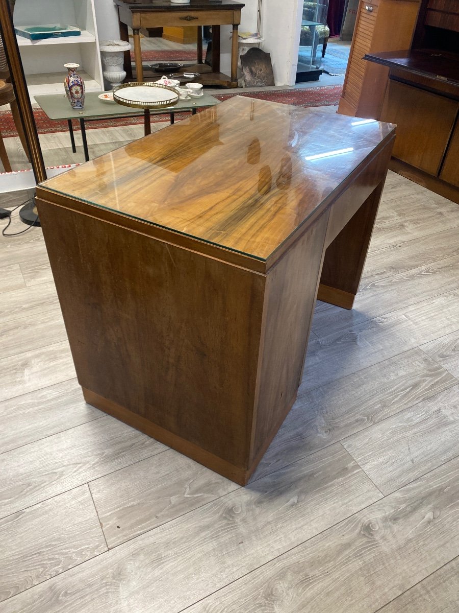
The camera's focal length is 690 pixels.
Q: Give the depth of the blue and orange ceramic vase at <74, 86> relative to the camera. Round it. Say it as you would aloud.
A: Three hundred forty-six centimetres.
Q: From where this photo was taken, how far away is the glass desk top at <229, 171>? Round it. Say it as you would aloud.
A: Two hundred fourteen centimetres.
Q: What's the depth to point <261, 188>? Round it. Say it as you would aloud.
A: Two hundred seven centimetres.
